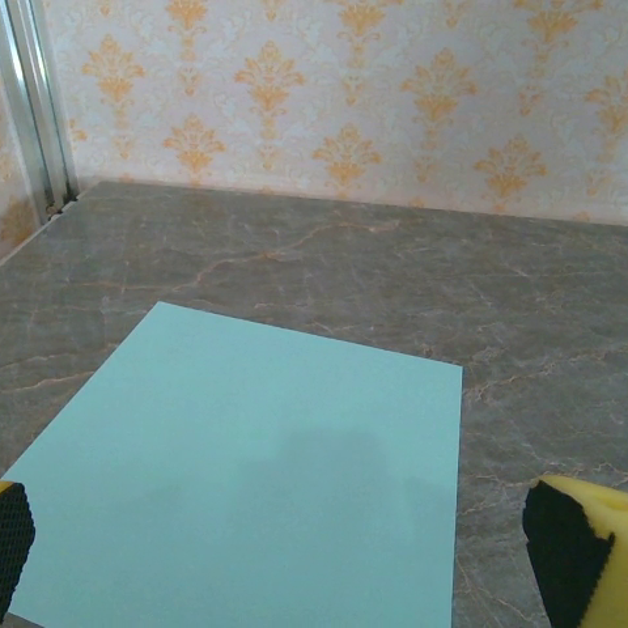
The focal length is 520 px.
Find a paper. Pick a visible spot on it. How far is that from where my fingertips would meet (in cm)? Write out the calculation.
Where the fingertips would meet: pixel (268, 505), depth: about 9.4 cm
Paper: pixel (244, 474), depth: about 22.9 cm
Forward = object depth - fingertip depth = 22.9 - 9.4 = 13.5 cm
Right of the fingertips: about -0.9 cm
Down from the fingertips: about 3.6 cm
Straight-line distance = sqrt(forward^2 + right^2 + down^2) = sqrt(13.5^2 + (-0.9)^2 + 3.6^2) = 14.0 cm
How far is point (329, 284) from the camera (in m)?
0.36
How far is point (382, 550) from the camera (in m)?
0.20
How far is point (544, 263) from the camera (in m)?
0.38
